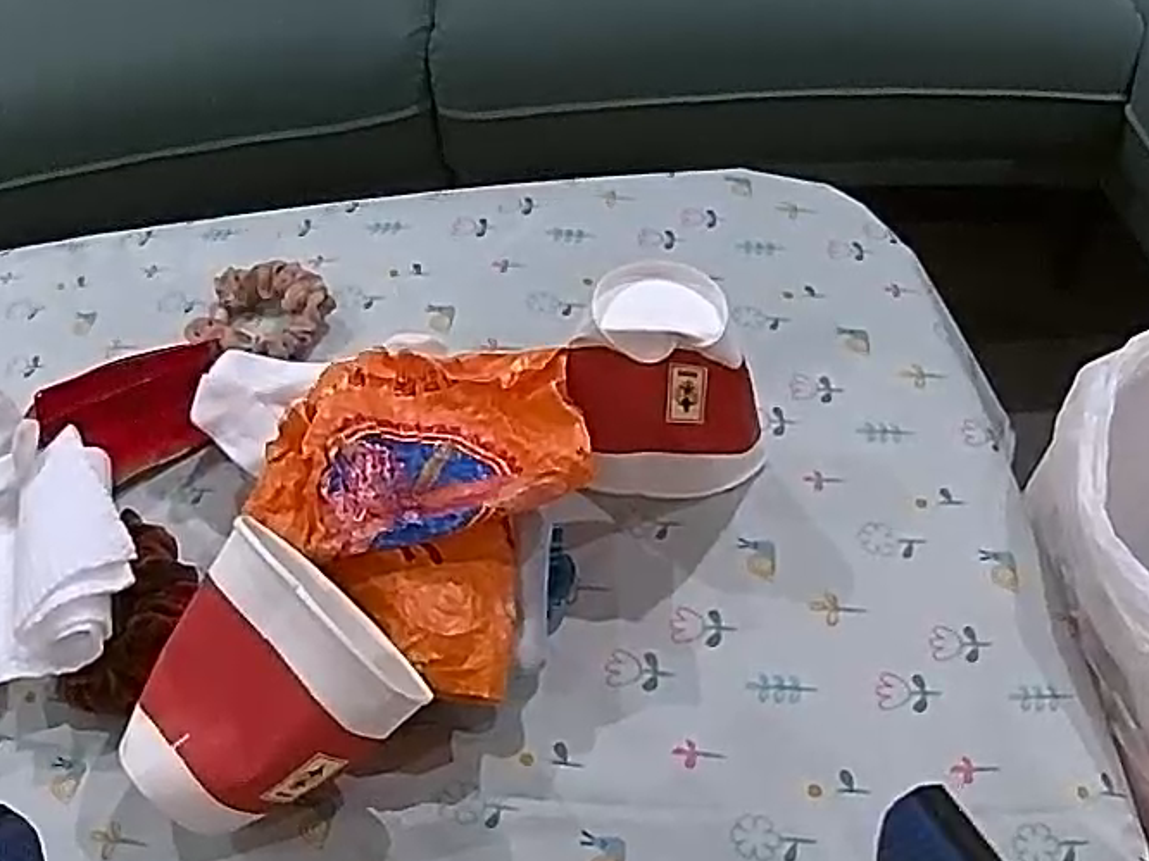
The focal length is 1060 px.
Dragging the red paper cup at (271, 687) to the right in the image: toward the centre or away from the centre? Toward the centre
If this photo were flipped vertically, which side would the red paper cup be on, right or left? Left
